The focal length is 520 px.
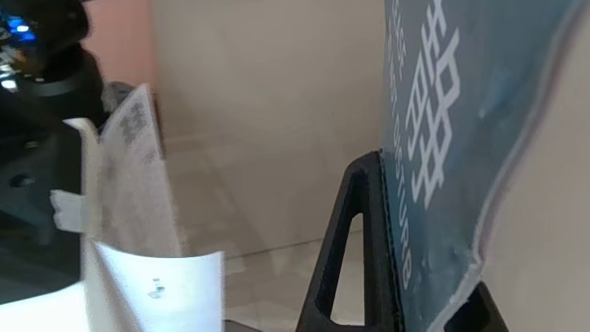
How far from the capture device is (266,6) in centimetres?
78.0

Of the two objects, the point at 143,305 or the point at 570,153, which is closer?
the point at 143,305

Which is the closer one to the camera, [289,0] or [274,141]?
[289,0]

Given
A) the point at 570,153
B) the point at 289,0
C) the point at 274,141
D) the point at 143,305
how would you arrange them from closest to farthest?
1. the point at 143,305
2. the point at 570,153
3. the point at 289,0
4. the point at 274,141

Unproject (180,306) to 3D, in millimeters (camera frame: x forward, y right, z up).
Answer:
(238, -52, -64)

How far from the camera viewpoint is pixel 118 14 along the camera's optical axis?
0.963m

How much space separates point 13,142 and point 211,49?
22.85 inches

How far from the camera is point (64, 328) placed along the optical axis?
20.4cm

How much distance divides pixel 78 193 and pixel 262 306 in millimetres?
887

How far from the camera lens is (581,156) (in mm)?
471

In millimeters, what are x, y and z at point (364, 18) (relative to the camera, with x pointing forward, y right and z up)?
(836, 112, 235)

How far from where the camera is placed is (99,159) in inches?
11.03

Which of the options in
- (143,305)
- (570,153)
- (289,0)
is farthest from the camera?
(289,0)

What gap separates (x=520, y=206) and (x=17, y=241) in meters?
0.533

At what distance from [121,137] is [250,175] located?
68.3 cm

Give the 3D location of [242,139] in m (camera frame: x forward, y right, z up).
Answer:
(0.937, -0.092, 0.046)

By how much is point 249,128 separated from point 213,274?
2.298 feet

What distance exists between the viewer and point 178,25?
0.764 m

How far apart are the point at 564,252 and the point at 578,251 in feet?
0.071

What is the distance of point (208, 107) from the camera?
0.871 meters

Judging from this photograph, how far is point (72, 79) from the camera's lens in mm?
533

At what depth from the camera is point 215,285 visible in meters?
0.236
